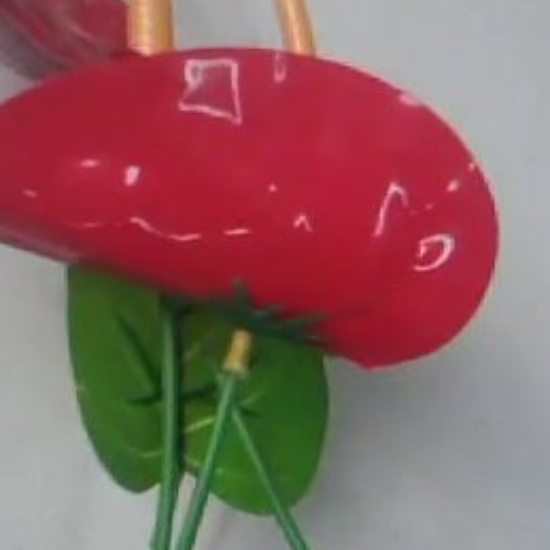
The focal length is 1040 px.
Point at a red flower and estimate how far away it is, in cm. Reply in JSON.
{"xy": [285, 181], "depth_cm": 16.0}
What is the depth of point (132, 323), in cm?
19.8
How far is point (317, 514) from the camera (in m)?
0.269
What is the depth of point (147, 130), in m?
0.157
